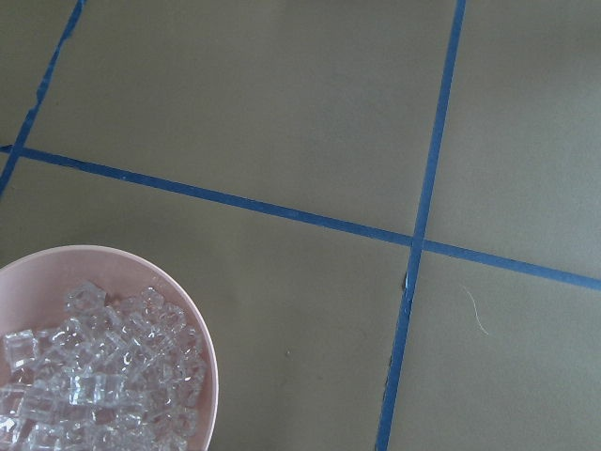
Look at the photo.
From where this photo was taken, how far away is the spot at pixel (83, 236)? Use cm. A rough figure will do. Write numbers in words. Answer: Forty-one centimetres.
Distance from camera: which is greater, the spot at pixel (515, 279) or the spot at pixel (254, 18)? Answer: The spot at pixel (254, 18).
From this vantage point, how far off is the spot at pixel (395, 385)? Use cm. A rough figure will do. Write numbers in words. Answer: Thirty-eight centimetres.
